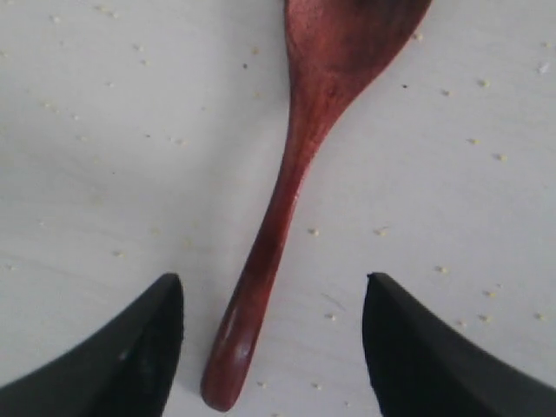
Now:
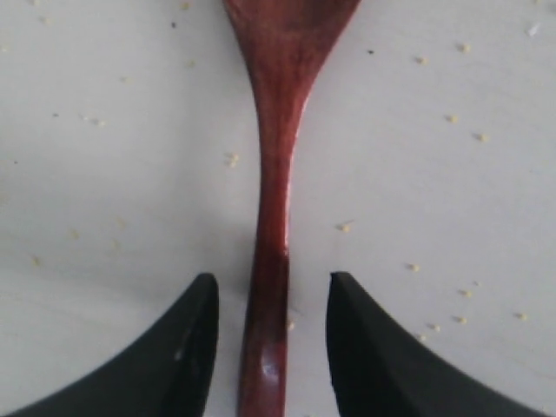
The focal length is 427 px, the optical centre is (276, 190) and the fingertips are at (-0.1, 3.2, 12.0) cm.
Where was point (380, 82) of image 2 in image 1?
[412, 110]
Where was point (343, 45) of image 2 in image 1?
[380, 83]
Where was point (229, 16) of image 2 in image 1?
[288, 49]
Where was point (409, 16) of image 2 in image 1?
[438, 58]
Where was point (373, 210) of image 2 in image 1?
[405, 218]
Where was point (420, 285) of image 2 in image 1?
[448, 285]
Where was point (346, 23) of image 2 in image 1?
[379, 74]
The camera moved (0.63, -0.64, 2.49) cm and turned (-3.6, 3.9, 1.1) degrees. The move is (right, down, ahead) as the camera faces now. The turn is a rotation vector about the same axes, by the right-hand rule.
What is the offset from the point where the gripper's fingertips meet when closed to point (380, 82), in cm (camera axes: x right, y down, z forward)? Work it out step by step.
Match in image 1: (412, 110)
Lens distortion: small
Without the rotation = (412, 110) rotated by (3.6, -3.9, -1.1) degrees = (380, 81)
Disparity in y = 81 - 82 = -1 px, too small to triangulate
Estimated depth ≈ 11.7 cm
Right of the camera = (x - centre x) × depth / focal length = (380 - 276) × 11.7 / 427 = 2.8 cm
Down from the camera = (y - centre y) × depth / focal length = (82 - 190) × 11.7 / 427 = -3.0 cm
From the fingertips = (right, down, depth) - fingertips = (2.8, -3.0, 11.7) - (-0.1, 3.2, 12.0) = (2.9, -6.2, -0.3) cm
Between the fingers? no
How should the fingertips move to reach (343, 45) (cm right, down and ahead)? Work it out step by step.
Match in image 1: (380, 83)
Lens distortion: small
Without the rotation = (380, 83) rotated by (3.6, -3.9, -1.1) degrees = (349, 54)
Disparity in y = 54 - 45 = 9 px, too small to triangulate
Estimated depth ≈ 11.4 cm
Right of the camera = (x - centre x) × depth / focal length = (343 - 276) × 11.4 / 427 = 1.8 cm
Down from the camera = (y - centre y) × depth / focal length = (45 - 190) × 11.4 / 427 = -3.9 cm
From the fingertips = (right, down, depth) - fingertips = (1.8, -3.9, 11.4) - (-0.1, 3.2, 12.0) = (1.9, -7.1, -0.6) cm
Between the fingers? no
